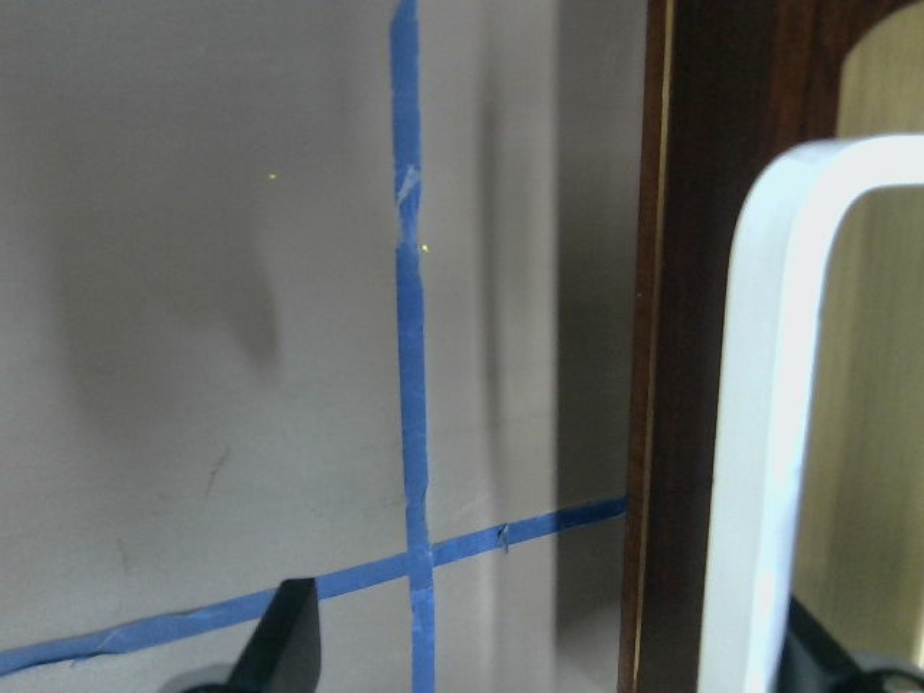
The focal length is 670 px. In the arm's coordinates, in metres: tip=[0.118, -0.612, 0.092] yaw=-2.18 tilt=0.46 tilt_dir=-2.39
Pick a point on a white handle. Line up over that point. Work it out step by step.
White handle: pixel (765, 433)
Going straight down, the gripper lands at: (383, 457)
Error right in the picture ≈ 0.037 m
Error up in the picture ≈ 0.044 m
Picture right, in the arm's axes = (cos(yaw), sin(yaw)) = (cos(-2.18), sin(-2.18)) = (-0.572, -0.820)
Picture up, in the arm's axes = (-sin(yaw), cos(yaw)) = (0.820, -0.572)
Move = error right × picture right + error up × picture up = 0.037 × (-0.572, -0.820) + 0.044 × (0.820, -0.572) = (0.015, -0.056) m
New position = tip + move = (0.118, -0.612) + (0.015, -0.056) = (0.133, -0.668) m
Length of the move = √(0.015² + (-0.056)²) = 0.058 m
Lined up to begin with (within 0.02 m)? 0.058 ≥ 0.02, so no
